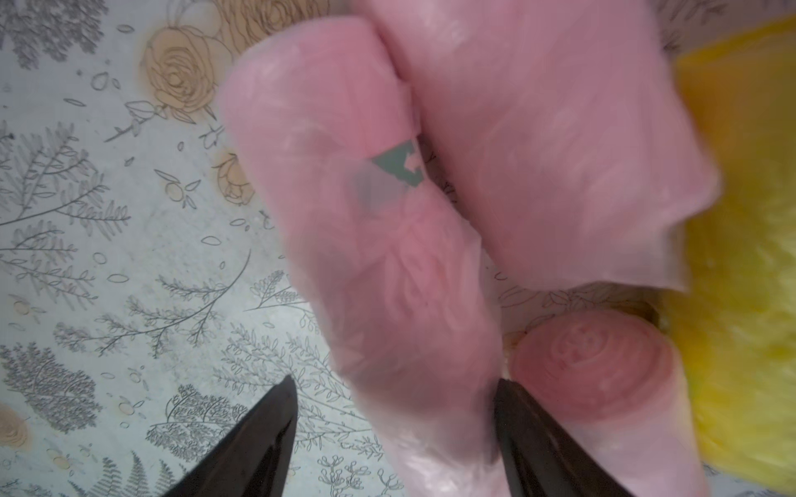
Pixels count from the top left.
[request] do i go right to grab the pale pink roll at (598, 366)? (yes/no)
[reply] yes
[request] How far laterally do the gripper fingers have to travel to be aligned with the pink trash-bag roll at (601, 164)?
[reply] 4.4 centimetres to the right
